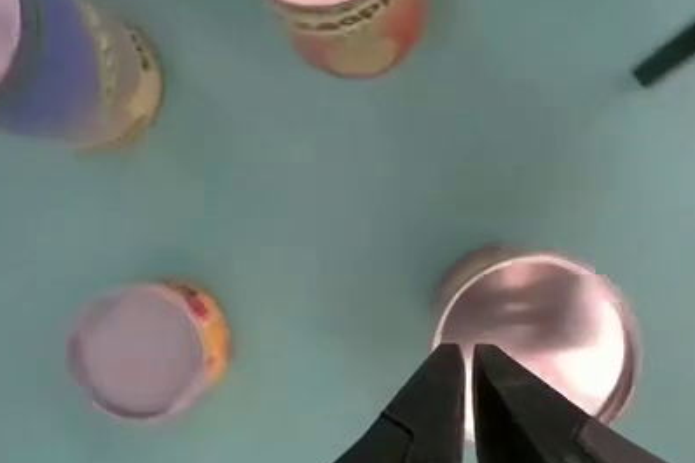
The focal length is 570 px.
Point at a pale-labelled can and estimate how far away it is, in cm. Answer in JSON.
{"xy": [151, 334], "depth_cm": 25.6}
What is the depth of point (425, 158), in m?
0.274
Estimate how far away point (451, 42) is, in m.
0.268
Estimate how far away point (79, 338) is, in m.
0.255
